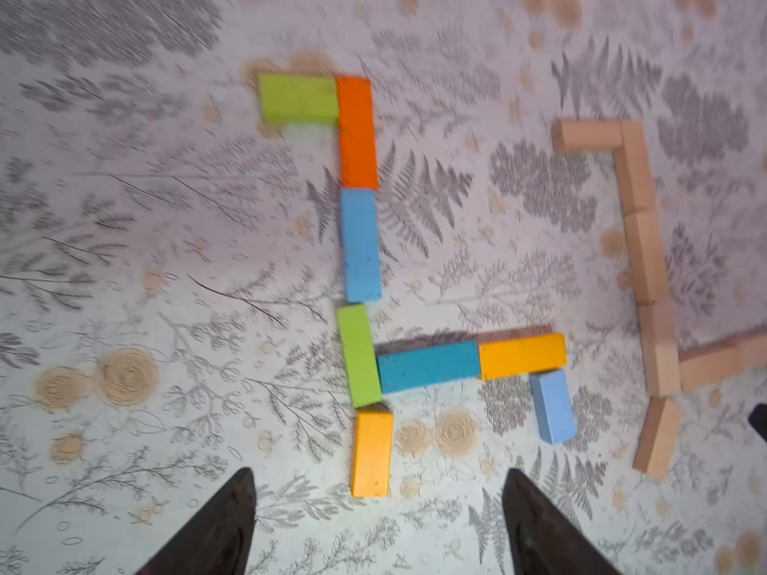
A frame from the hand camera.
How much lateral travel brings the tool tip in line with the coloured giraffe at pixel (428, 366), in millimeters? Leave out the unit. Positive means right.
39
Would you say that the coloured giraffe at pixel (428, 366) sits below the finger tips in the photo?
no
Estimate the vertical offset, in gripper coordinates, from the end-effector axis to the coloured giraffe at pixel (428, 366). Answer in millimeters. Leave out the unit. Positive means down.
77
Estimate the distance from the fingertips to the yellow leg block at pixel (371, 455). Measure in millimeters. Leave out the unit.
166
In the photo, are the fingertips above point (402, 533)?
yes
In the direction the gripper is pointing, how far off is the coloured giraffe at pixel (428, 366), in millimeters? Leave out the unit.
148
